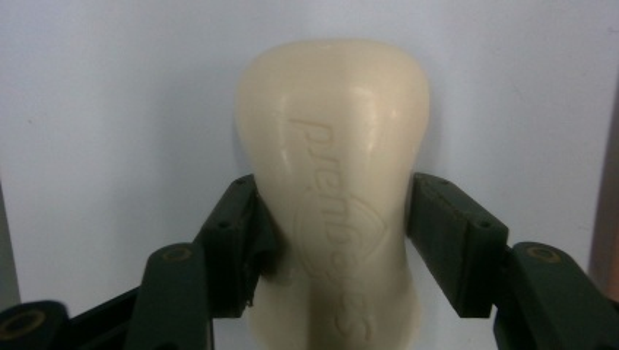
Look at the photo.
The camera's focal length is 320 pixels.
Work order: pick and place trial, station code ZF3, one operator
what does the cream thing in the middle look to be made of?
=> It looks like it's made of soap.
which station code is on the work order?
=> ZF3
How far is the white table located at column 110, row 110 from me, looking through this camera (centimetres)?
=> 11.7 cm
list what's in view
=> cream soap bar, black gripper fingers, white surface
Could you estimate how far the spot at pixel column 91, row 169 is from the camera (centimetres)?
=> 12.2 cm
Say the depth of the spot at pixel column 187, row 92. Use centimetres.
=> 11.6 cm
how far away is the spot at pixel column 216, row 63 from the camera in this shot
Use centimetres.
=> 11.4 cm
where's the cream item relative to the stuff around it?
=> It's between the two black gripper fingers, with a white surface behind it.
